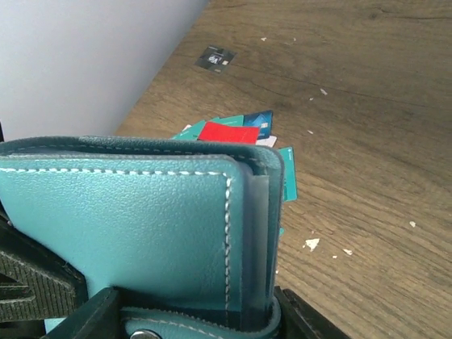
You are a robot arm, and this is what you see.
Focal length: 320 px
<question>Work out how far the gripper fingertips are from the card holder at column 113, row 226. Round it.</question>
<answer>About 4 cm.</answer>
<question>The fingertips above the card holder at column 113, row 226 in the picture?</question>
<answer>No.</answer>
